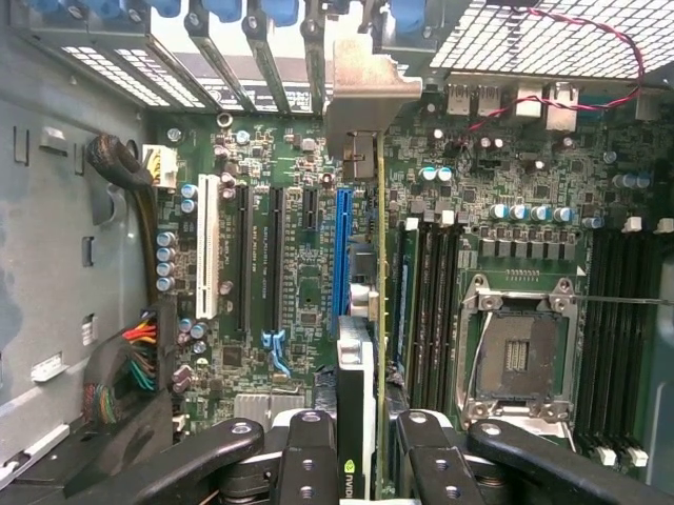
### what depth is the green motherboard located at (x=284, y=315) at
1: 962 millimeters
2: 262 millimeters
3: 137 millimeters
4: 502 millimeters
2

### Need depth of the square silver processor socket located at (x=522, y=351) from the camera.
1: 265 millimeters
2: 153 millimeters
1

### Tell me: the spot at pixel (x=132, y=158) or the spot at pixel (x=289, y=327), which is nearer the camera?
1: the spot at pixel (x=132, y=158)
2: the spot at pixel (x=289, y=327)
1

### What distance separates the spot at pixel (x=199, y=197) from the camera?
1: 659 millimeters
2: 401 millimeters
3: 244 millimeters
3

### How far is the spot at pixel (x=283, y=356) from where the picture was taken?
1: 435 millimeters
2: 264 millimeters
2

### Work out how far the spot at pixel (x=587, y=132) is from the camera's viewpoint.
1: 256 millimeters
2: 146 millimeters
1

### closer one? the spot at pixel (x=537, y=27) / the spot at pixel (x=433, y=324)
1: the spot at pixel (x=433, y=324)
2: the spot at pixel (x=537, y=27)
2

### What's the straight distance from the square silver processor socket located at (x=522, y=351) over to the green motherboard located at (x=284, y=315)?
1: 98 millimeters
2: 62 millimeters
3: 40 millimeters
4: 154 millimeters
4

